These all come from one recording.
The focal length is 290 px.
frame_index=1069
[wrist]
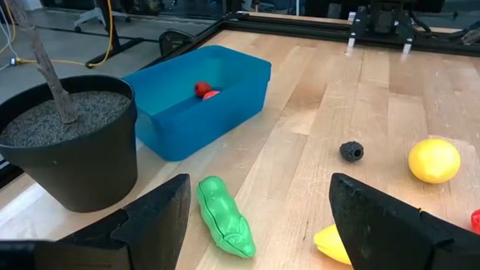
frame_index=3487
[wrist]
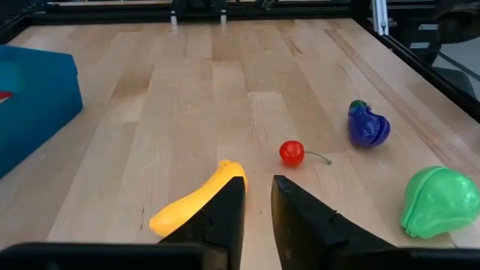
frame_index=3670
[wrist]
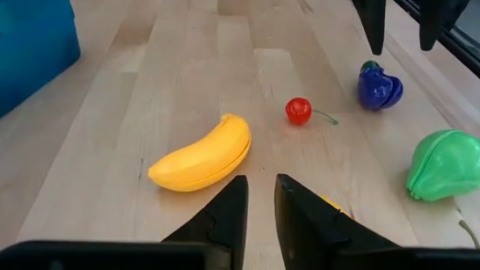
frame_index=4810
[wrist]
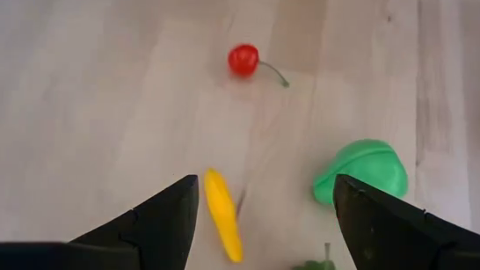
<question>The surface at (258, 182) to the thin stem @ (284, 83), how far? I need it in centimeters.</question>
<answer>About 8.9 cm, straight-line.</answer>
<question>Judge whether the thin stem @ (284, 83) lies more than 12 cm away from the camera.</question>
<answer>Yes</answer>
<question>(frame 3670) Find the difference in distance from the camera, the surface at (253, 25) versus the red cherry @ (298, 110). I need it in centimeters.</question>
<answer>by 16.0 cm</answer>
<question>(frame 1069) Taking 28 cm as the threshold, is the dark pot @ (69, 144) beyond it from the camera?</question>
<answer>No</answer>
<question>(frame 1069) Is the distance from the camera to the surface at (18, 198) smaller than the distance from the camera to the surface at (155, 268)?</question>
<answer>No</answer>
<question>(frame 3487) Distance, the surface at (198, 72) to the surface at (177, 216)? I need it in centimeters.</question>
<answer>About 28.5 cm, straight-line.</answer>
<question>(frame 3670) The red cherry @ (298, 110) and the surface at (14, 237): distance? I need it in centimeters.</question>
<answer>24.2 cm</answer>
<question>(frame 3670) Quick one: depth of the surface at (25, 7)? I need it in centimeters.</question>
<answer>That's 32.6 cm.</answer>
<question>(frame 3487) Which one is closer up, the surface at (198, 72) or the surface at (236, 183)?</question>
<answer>The surface at (236, 183), I think.</answer>
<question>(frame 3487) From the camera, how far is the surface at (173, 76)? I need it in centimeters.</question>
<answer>The surface at (173, 76) sits about 43.6 cm away.</answer>
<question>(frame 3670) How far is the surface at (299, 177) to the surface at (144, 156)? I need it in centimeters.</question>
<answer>They're about 13.3 cm apart.</answer>
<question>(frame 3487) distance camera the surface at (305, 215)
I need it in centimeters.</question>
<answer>Close to 7.2 cm.</answer>
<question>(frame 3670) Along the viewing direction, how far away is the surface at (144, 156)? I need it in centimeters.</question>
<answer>24.3 cm, roughly.</answer>
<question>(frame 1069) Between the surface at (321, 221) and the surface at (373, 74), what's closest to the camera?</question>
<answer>The surface at (321, 221) is nearer the lens.</answer>
